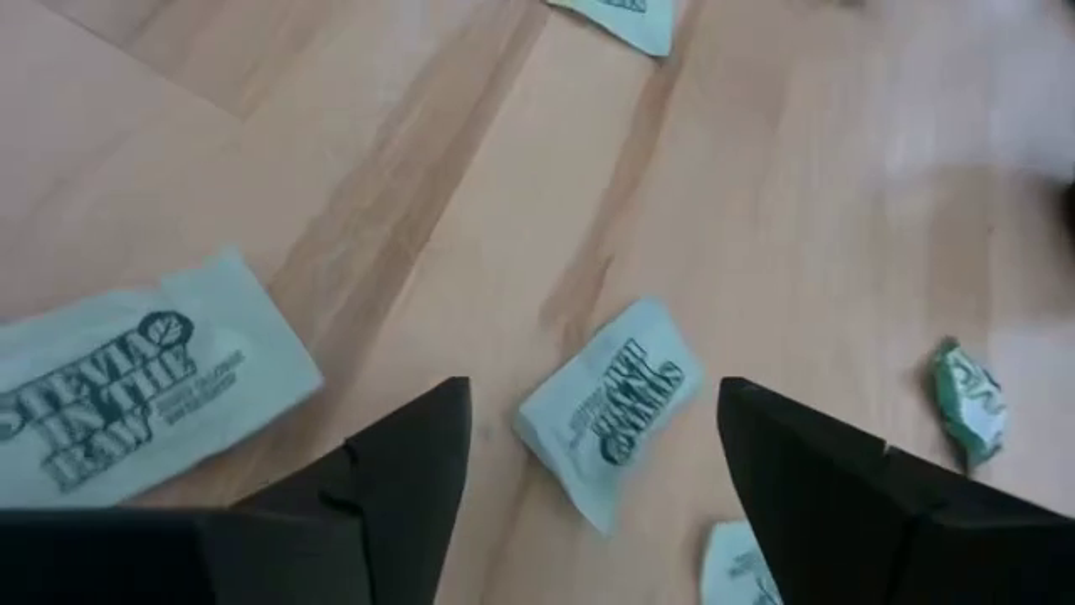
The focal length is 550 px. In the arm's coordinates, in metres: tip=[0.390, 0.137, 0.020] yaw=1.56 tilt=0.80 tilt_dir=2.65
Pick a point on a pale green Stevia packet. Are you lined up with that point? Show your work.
Pale green Stevia packet: at (610, 397)
Going straight down, the gripper lands at: (539, 410)
Offset right in the picture ≈ 0.021 m
Offset up in the picture ≈ 0.005 m
Picture right, in the arm's axes = (cos(yaw), sin(yaw)) = (cos(1.56), sin(1.56)) = (0.011, 1.000)
Picture up, in the arm's axes = (-sin(yaw), cos(yaw)) = (-1.000, 0.011)
Move = offset right × picture right + offset up × picture up = 0.021 × (0.011, 1.000) + 0.005 × (-1.000, 0.011) = (-0.005, 0.021) m
Goal = tip + move = (0.390, 0.137) + (-0.005, 0.021) = (0.385, 0.158) m
Length of the move = √((-0.005)² + 0.021²) = 0.022 m
Lined up (within 0.02 m)? 0.022 ≥ 0.02, so no
